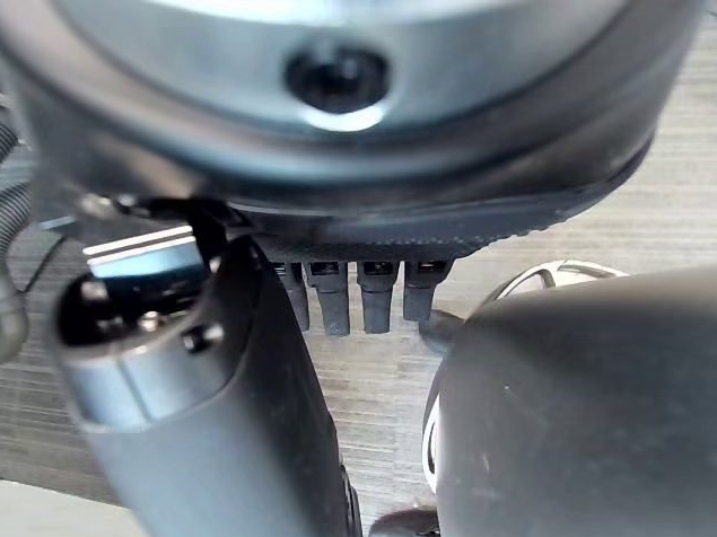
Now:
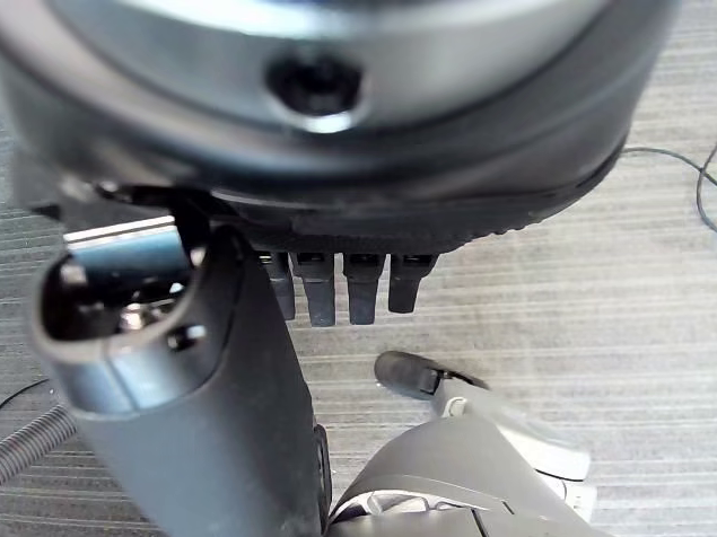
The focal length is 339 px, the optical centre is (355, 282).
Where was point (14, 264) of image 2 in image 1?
hidden
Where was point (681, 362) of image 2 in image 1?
[701, 192]
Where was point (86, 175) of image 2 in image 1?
moved
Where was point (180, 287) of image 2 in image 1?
moved
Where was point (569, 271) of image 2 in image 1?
hidden
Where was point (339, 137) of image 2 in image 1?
moved
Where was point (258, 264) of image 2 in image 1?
on the gripper
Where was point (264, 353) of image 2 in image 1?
on the gripper
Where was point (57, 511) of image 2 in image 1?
hidden
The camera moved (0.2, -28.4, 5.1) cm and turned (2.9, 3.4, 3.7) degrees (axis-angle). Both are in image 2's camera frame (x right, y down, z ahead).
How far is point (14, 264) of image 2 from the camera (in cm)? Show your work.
Same point in image 1: hidden, so can't triangulate
Estimated depth ≈ 75.8 cm
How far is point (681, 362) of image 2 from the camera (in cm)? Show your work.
Same point in image 1: (701, 192)
Lens distortion: small
Corrected for the turn = (701, 192) rotated by (-2.9, -3.4, -3.7) degrees = (653, 195)
Parallax in y = 195 - 362 = -167 px
Pixels from centre = 195 - 282 = -87 px
Depth = (focal length * move down - pixels from centre * move ahead) / parallax = (339 * (-28.4) - (-87) * 5.1) / (-167) = (-9627.6 - (-443.7)) / (-167) = -9183.9 / (-167) = 55.0 cm
